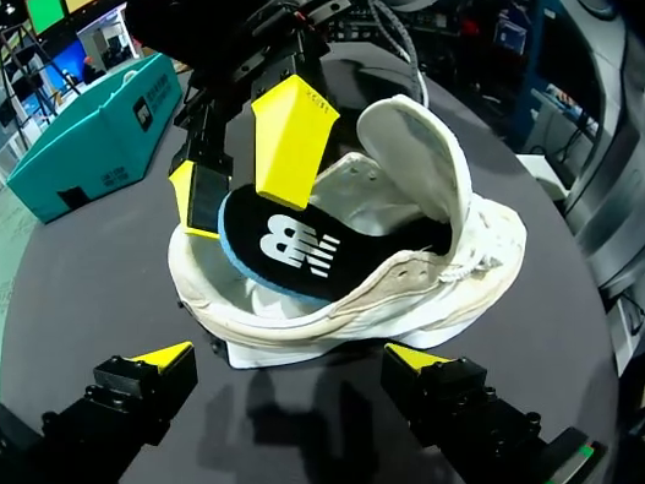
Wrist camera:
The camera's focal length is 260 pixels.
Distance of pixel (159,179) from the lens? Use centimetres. Approx. 32.1 centimetres
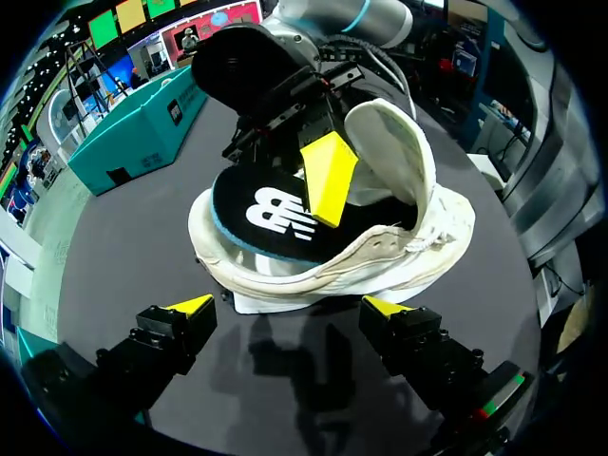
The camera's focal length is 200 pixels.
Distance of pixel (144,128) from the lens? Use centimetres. Approx. 25.0 centimetres
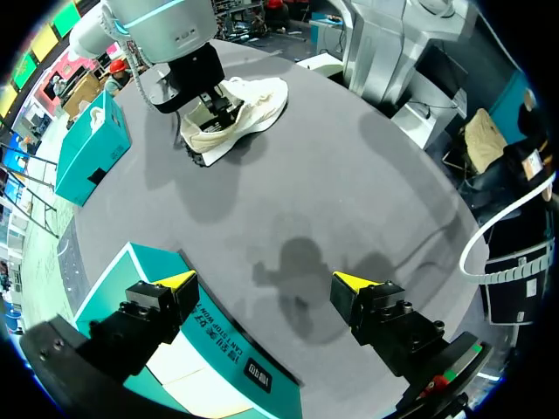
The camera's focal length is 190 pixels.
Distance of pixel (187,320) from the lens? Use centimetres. Approx. 18.5 centimetres
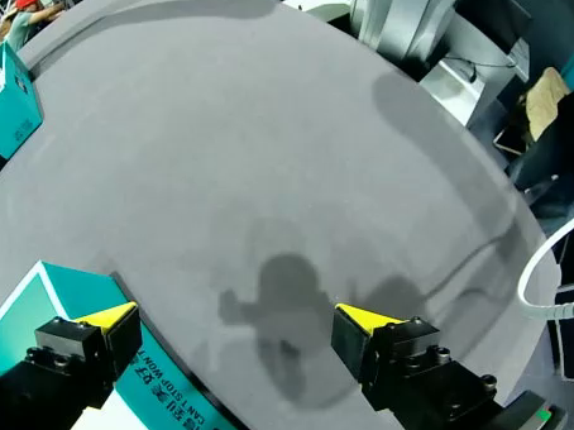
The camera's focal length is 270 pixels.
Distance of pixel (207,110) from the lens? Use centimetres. Approx. 38.3 centimetres
